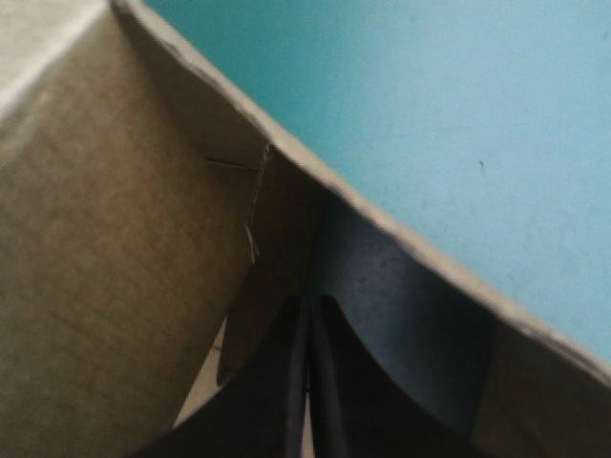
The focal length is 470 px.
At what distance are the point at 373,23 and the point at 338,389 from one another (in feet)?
0.776

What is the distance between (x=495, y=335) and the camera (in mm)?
225

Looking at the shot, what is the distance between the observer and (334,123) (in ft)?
0.867

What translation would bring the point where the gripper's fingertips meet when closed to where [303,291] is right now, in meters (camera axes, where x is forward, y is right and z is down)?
(0.128, -0.002, 0.013)

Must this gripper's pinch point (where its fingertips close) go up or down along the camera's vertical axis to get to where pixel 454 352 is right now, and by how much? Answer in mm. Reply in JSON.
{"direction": "down", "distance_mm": 38}

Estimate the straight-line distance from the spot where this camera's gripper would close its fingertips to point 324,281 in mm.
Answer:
127

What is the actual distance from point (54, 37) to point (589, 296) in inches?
9.15

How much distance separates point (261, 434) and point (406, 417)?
22 mm

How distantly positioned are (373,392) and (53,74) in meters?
0.073

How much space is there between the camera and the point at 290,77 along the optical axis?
0.276m

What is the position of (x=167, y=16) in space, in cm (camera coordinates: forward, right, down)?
(30.3, -8.7, -12.1)

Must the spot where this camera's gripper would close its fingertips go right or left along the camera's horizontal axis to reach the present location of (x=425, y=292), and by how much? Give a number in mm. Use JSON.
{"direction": "right", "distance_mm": 59}

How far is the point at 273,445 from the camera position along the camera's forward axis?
0.200 feet

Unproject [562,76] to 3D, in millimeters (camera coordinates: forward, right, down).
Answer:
(240, 130, -66)

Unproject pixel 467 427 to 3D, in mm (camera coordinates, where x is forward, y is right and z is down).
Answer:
(221, 75, 103)

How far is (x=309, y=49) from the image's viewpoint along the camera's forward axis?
0.276 m

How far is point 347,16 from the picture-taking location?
0.275 m

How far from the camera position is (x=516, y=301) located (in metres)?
0.225

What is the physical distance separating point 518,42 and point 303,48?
0.117 meters

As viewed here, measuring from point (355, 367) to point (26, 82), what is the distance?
7.2 centimetres

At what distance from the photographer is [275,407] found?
7.2cm

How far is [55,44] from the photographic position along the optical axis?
0.254ft
